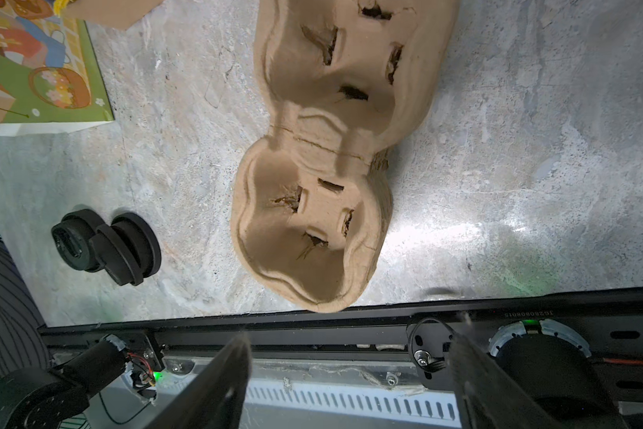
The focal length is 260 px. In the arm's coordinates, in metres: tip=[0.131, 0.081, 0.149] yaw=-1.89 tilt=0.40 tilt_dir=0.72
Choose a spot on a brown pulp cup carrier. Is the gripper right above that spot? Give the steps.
Brown pulp cup carrier: pixel (352, 33)
Spot straight below the gripper: (403, 217)
Offset right in the picture ~ -0.035 m
Offset up in the picture ~ 0.126 m
Picture right, in the arm's axes = (cos(yaw), sin(yaw)) = (cos(-1.89), sin(-1.89)) = (-0.314, -0.949)
Picture up, in the arm's axes = (-sin(yaw), cos(yaw)) = (0.949, -0.314)
Move = offset right * picture right + offset up * picture up = -0.035 * (-0.314, -0.949) + 0.126 * (0.949, -0.314) = (0.131, -0.006) m
Goal = tip + move = (0.131, 0.081) + (0.131, -0.006) = (0.262, 0.075) m
Distance to move = sqrt(0.131**2 + (-0.006)**2) = 0.131 m
Lined up (within 0.02 m)? 0.131 >= 0.02, so no
